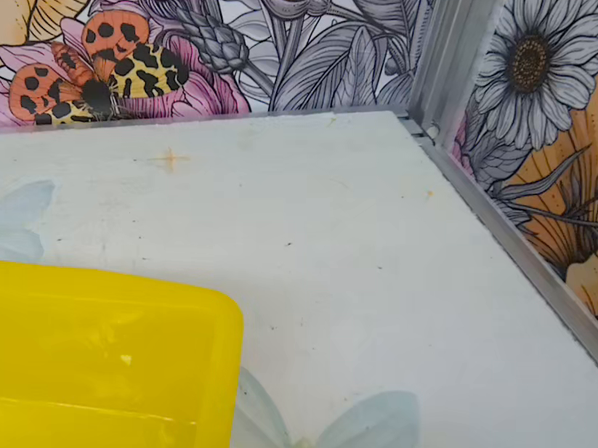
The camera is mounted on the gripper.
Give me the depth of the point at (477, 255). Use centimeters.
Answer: 33.0 centimeters, roughly.
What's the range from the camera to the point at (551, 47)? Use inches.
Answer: That's 15.7 inches.
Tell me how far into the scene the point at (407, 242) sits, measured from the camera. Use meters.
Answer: It's 0.329 meters away.
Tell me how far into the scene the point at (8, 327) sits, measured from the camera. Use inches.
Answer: I'd say 6.8 inches.
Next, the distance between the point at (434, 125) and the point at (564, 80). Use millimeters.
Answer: Straight line: 131 millimeters.
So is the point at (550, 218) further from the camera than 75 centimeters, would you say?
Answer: No
